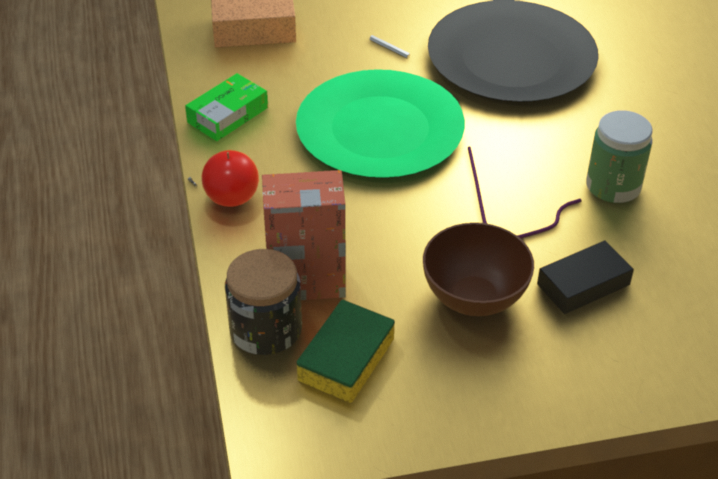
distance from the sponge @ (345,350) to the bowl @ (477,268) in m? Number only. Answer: 0.24
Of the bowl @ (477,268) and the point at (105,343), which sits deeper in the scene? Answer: point at (105,343)
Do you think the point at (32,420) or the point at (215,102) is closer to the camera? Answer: point at (215,102)
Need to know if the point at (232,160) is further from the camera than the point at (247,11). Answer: No
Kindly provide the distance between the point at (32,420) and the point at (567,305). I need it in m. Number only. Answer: 1.27
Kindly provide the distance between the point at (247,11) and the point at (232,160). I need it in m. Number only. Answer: 0.38
